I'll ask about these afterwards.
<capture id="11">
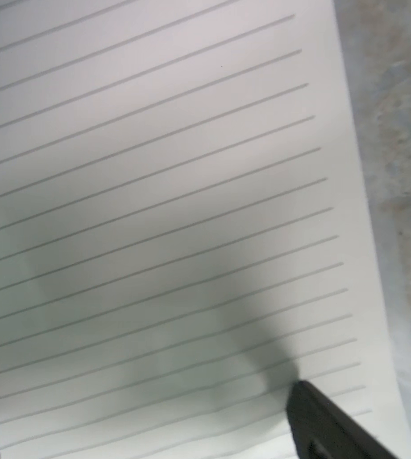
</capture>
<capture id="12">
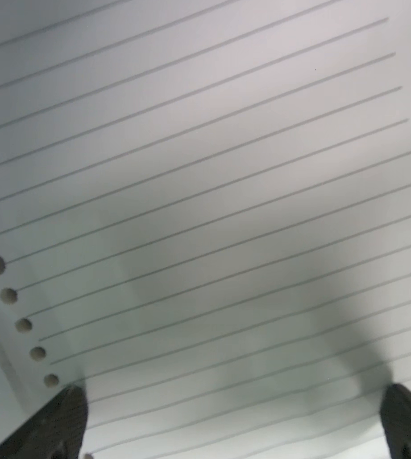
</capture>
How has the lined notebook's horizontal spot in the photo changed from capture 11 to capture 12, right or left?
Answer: right
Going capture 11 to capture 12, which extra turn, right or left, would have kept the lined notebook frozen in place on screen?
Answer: right
